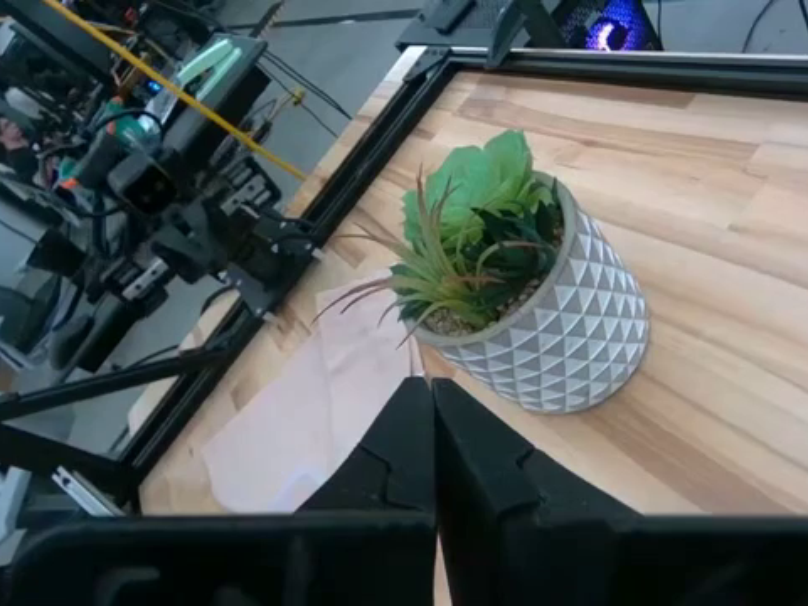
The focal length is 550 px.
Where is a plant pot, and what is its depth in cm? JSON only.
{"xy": [559, 354], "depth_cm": 32.7}
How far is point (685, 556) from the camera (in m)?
0.04
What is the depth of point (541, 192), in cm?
31.3
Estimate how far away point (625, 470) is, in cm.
34.3
